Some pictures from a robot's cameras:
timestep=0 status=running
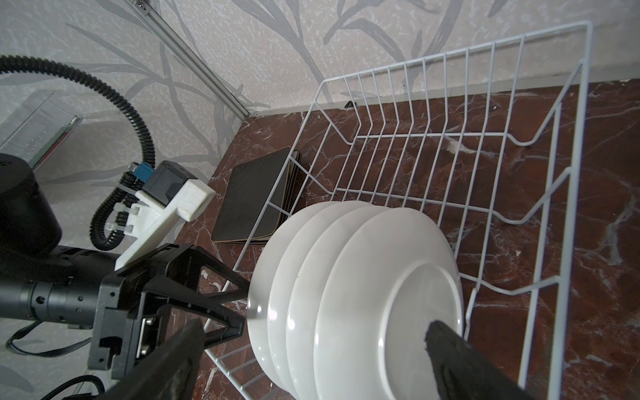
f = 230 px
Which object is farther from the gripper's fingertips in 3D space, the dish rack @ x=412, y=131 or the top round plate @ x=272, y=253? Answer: the dish rack
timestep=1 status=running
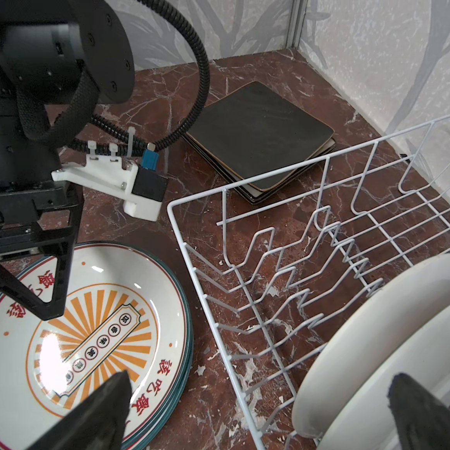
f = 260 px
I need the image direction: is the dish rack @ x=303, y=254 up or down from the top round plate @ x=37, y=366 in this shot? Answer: up
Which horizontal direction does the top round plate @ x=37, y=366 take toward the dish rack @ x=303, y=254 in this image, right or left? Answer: right
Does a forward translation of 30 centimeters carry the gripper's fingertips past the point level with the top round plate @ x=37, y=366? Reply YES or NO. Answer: YES
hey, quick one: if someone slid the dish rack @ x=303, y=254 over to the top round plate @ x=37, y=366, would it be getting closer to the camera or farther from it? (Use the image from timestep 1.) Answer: closer
